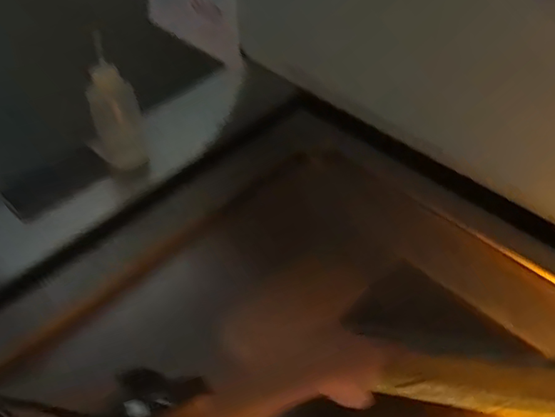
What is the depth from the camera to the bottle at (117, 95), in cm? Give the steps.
Edge pixels: (96, 31), (123, 177)
Physical size parallel to the image plane ≈ 23.6 cm
Apparent size = sqrt((123 - 96)^2 + (177 - 31)^2) = 148 px
Focal length ≈ 560 px
Depth = focal length * physical size / apparent size = 560 * 23.6 / 148 = 89.3 cm
